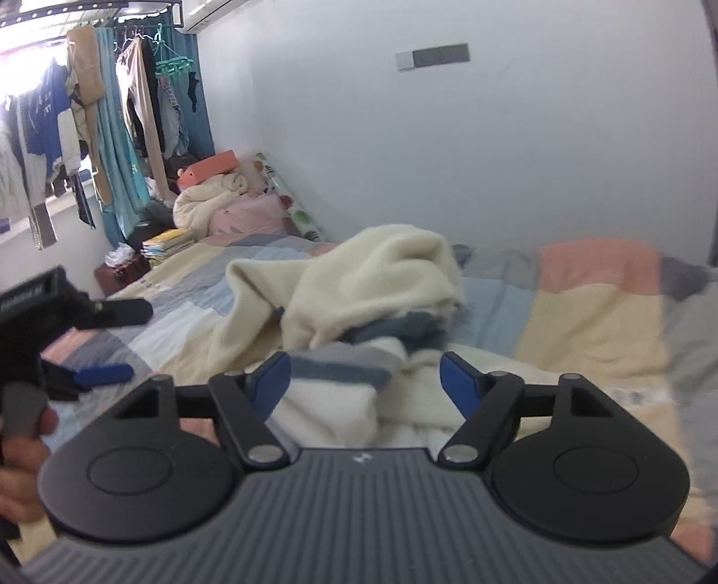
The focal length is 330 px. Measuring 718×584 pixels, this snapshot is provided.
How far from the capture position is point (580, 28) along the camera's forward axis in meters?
0.84

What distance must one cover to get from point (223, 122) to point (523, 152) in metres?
1.80

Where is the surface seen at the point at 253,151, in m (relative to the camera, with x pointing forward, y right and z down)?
(1.915, -0.693, -0.801)

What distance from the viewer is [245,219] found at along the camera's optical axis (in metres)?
1.66

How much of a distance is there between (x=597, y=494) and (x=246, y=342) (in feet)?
1.59

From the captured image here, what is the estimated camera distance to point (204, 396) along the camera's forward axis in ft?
0.27

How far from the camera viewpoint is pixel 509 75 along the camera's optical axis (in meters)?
1.10

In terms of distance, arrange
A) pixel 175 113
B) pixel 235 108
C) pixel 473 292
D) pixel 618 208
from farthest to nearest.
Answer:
pixel 235 108 → pixel 175 113 → pixel 618 208 → pixel 473 292

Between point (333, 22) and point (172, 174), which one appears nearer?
point (333, 22)

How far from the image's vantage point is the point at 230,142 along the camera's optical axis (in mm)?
1963

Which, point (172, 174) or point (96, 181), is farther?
point (172, 174)

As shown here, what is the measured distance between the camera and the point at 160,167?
4.404 feet

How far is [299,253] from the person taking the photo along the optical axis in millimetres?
746

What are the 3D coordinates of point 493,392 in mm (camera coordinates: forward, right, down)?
(82, 34, 30)

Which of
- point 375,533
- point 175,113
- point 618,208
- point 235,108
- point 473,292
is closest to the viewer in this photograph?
point 375,533

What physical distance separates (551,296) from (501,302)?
0.07 meters

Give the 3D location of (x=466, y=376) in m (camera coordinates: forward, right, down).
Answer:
(0.104, 0.033, 0.031)

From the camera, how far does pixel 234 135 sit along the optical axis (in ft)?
6.30

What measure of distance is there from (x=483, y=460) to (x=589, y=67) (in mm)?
1493

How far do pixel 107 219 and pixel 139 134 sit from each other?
0.69 m

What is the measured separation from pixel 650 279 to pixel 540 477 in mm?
495

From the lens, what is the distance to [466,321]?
429 mm
